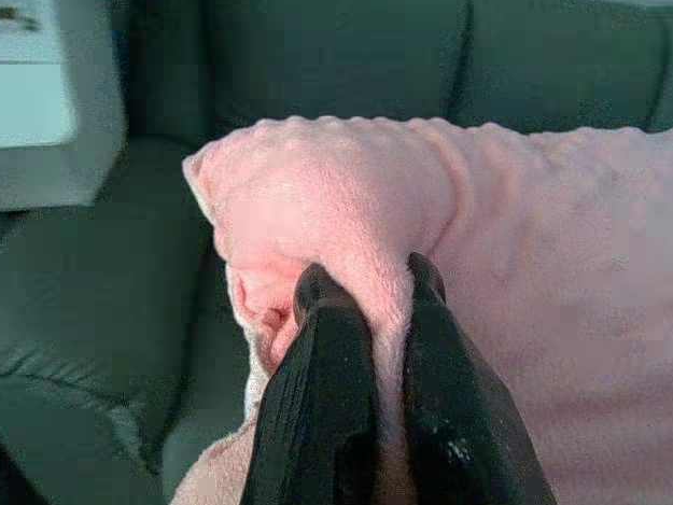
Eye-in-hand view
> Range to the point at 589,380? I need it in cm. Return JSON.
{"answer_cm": 10.2}
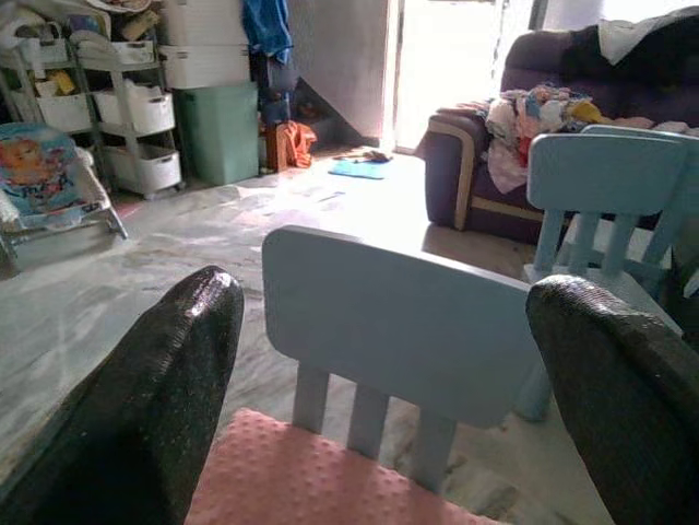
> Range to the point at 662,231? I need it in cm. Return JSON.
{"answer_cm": 118.8}
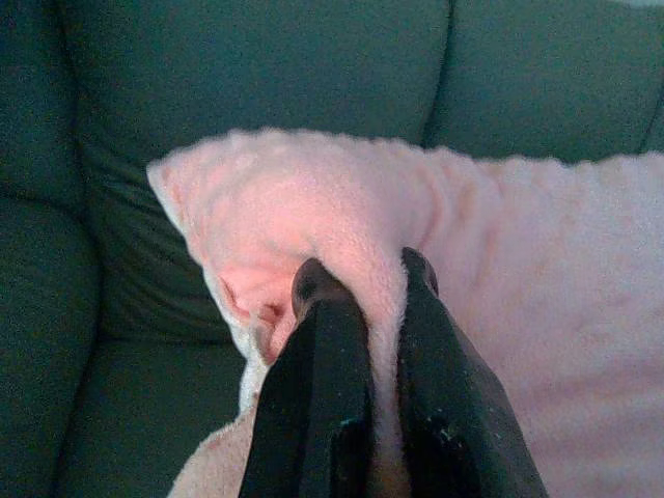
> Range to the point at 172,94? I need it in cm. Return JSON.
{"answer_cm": 49.2}
